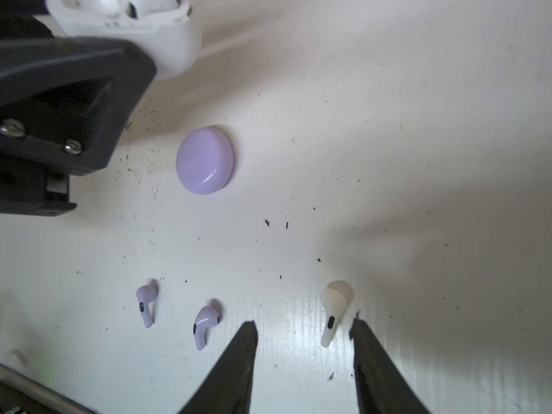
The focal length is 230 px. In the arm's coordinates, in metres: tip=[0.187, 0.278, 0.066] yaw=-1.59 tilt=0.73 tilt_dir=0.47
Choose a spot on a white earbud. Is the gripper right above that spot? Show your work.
White earbud: at (333, 300)
Spot straight below the gripper: (331, 305)
Gap right in the image ≈ 0.002 m
Gap up in the image ≈ 0.003 m
Image right, in the arm's axes = (cos(yaw), sin(yaw)) = (cos(-1.59), sin(-1.59)) = (-0.019, -1.000)
Image up, in the arm's axes = (-sin(yaw), cos(yaw)) = (1.000, -0.019)
Move = gap right × image right + gap up × image up = 0.002 × (-0.019, -1.000) + 0.003 × (1.000, -0.019) = (0.003, -0.002) m
New position = tip + move = (0.187, 0.278) + (0.003, -0.002) = (0.190, 0.276) m
Distance to move = √(0.003² + (-0.002)²) = 0.004 m
Lined up (within 0.02 m)? 0.004 < 0.02, so yes
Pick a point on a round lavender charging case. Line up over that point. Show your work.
Round lavender charging case: at (204, 160)
Spot straight below the gripper: (331, 305)
Gap right in the image ≈ -0.091 m
Gap up in the image ≈ 0.090 m
Image right, in the arm's axes = (cos(yaw), sin(yaw)) = (cos(-1.59), sin(-1.59)) = (-0.019, -1.000)
Image up, in the arm's axes = (-sin(yaw), cos(yaw)) = (1.000, -0.019)
Move = gap right × image right + gap up × image up = -0.091 × (-0.019, -1.000) + 0.090 × (1.000, -0.019) = (0.092, 0.089) m
New position = tip + move = (0.187, 0.278) + (0.092, 0.089) = (0.279, 0.367) m
Distance to move = √(0.092² + 0.089²) = 0.128 m
Lined up before the move (within 0.02 m)? 0.128 ≥ 0.02, so no
